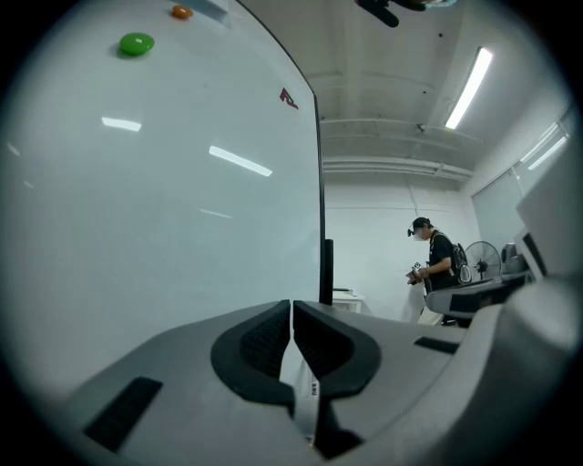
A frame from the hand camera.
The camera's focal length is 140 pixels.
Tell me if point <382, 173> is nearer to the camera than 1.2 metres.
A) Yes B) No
B)
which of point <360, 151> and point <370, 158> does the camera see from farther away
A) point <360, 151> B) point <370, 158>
A)
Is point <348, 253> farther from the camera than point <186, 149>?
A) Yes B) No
A)
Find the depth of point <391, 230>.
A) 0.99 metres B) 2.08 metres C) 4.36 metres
B)
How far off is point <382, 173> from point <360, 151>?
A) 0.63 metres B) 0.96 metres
A)
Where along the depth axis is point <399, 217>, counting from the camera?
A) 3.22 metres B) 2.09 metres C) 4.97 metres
B)
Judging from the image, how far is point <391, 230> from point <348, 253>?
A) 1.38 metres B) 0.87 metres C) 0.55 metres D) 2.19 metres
B)
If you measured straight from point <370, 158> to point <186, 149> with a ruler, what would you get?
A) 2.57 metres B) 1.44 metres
A)
